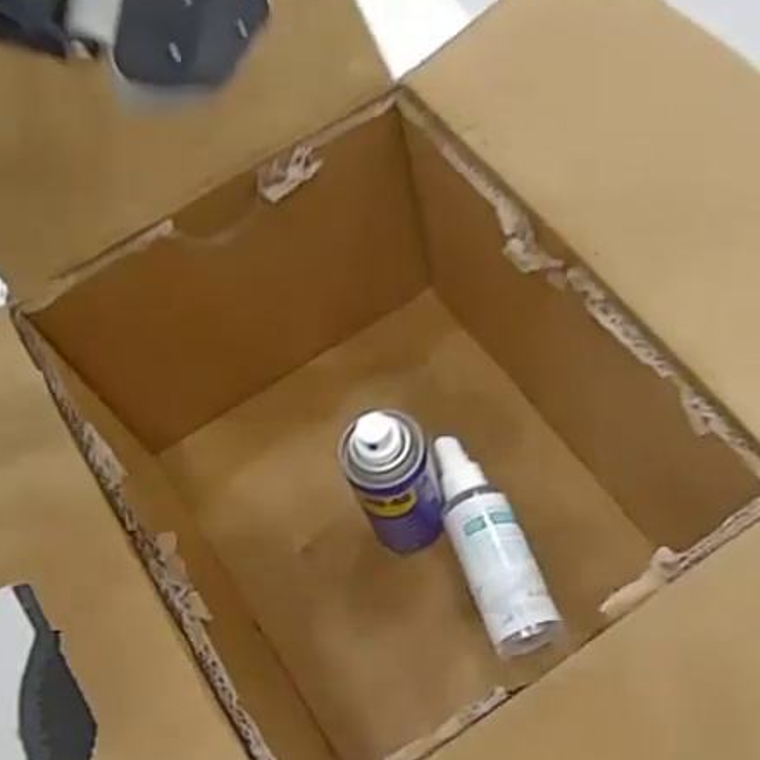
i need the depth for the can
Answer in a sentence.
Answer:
The can lies at roughly 41.3 centimeters from the camera.
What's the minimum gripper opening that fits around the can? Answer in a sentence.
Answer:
Side to side, the width of the can is about 4.2 centimeters.
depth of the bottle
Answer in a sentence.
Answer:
From the viewpoint of this photo, the bottle is 45.5 centimeters away.
